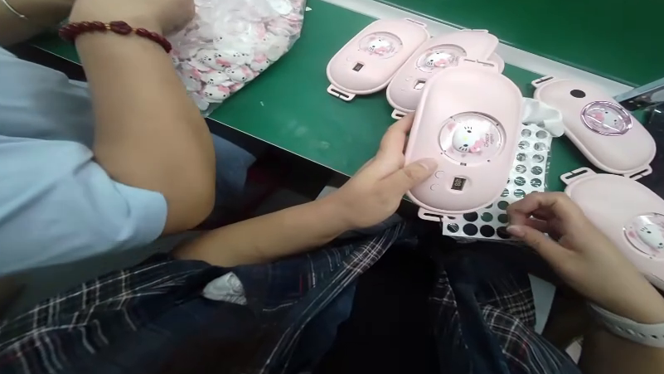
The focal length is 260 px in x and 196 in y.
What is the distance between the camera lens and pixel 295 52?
0.337m

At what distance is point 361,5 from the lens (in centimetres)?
32.4

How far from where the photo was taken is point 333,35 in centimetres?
32.8

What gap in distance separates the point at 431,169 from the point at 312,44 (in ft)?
1.013

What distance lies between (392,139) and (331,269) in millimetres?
145

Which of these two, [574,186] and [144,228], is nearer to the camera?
[144,228]

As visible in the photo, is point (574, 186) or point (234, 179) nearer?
point (574, 186)

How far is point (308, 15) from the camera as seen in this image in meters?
0.335

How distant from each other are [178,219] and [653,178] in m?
0.527

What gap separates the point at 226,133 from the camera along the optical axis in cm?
47.4

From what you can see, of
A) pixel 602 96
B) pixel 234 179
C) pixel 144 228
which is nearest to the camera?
pixel 144 228

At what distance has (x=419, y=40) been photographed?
288mm

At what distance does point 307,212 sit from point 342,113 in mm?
179

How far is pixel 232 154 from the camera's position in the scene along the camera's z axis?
1.624ft

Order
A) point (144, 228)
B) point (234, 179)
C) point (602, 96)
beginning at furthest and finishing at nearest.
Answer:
point (234, 179), point (602, 96), point (144, 228)

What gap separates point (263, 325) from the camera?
0.601 ft

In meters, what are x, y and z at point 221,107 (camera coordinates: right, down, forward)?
(-0.148, -0.140, 0.344)

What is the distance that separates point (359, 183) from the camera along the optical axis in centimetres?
21.1

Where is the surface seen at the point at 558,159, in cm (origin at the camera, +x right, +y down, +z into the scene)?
(28.9, -4.3, 29.5)

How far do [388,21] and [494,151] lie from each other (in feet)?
0.976

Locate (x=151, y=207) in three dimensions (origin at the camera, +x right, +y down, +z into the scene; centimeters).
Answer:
(-13.2, 1.7, 22.1)

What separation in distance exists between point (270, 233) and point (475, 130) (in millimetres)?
213
